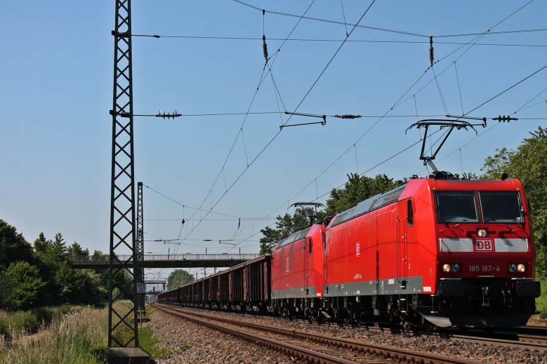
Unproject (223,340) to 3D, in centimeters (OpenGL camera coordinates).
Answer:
(-146, -467, -2078)

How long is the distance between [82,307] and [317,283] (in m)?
35.6

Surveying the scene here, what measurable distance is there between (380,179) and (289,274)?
41.9m

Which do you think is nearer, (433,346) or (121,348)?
(433,346)

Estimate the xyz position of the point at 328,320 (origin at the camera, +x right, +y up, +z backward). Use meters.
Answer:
(2.23, -5.54, -28.10)

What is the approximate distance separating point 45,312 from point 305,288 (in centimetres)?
2222

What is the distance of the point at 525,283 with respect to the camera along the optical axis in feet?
52.2

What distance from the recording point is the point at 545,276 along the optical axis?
53.2m

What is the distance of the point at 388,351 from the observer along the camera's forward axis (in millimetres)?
13602

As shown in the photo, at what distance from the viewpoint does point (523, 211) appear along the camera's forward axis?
16.9 m

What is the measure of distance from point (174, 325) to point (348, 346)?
65.1 feet

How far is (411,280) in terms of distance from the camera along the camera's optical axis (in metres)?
17.3

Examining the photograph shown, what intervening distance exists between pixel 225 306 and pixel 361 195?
781 inches

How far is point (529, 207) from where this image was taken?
17286 millimetres

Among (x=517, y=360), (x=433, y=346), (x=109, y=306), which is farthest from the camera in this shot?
(x=109, y=306)

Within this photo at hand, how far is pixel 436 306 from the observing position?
1623 cm

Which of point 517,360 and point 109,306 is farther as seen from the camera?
point 109,306

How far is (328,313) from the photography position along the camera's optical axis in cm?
2748

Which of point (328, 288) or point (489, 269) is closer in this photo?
point (489, 269)

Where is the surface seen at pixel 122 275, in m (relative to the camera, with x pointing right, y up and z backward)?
(-5.04, -3.13, -23.82)

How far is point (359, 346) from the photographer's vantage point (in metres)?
15.5

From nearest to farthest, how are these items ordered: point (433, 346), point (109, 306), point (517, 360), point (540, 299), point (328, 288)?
point (517, 360), point (433, 346), point (109, 306), point (328, 288), point (540, 299)

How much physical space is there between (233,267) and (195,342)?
2855cm
